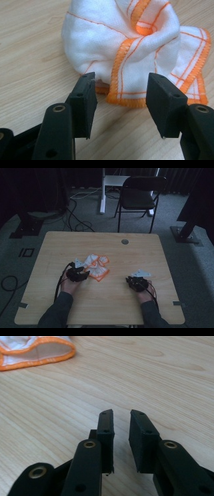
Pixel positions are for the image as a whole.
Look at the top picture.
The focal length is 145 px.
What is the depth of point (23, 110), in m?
0.136
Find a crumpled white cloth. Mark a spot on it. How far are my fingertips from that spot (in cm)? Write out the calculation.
Where the fingertips would meet: pixel (121, 88), depth ≈ 11.2 cm
Crumpled white cloth: pixel (127, 50), depth ≈ 11.7 cm
Forward = object depth - fingertip depth = 11.7 - 11.2 = 0.5 cm
Right of the fingertips ≈ 0.5 cm
Down from the fingertips ≈ -3.0 cm
Distance = √(forward² + right² + down²) = √(0.5² + 0.5² + (-3.0)²) = 3.1 cm
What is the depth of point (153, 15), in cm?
12.3
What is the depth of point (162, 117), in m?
0.079
